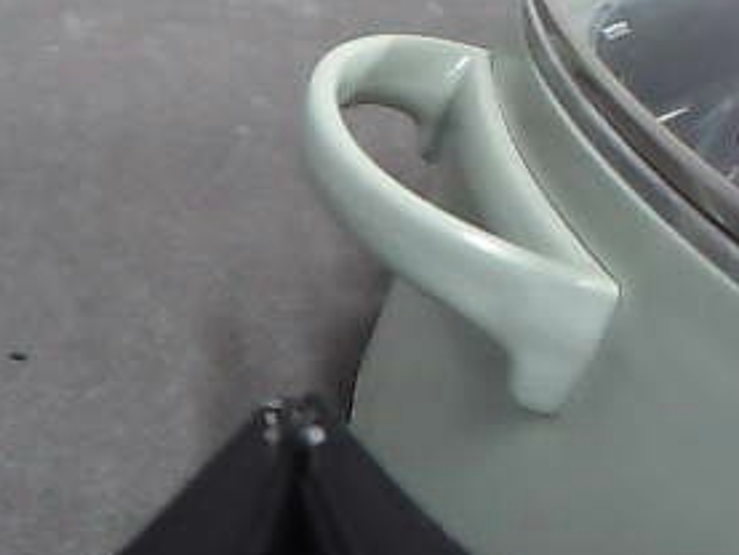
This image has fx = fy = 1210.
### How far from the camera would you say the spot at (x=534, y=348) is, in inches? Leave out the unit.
7.4

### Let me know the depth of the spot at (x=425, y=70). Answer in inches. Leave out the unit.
8.8

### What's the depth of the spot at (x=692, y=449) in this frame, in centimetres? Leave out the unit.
17.6

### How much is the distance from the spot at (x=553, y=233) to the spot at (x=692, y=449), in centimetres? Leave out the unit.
3.7

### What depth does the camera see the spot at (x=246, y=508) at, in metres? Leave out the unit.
0.103

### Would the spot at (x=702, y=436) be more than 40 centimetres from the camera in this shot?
no

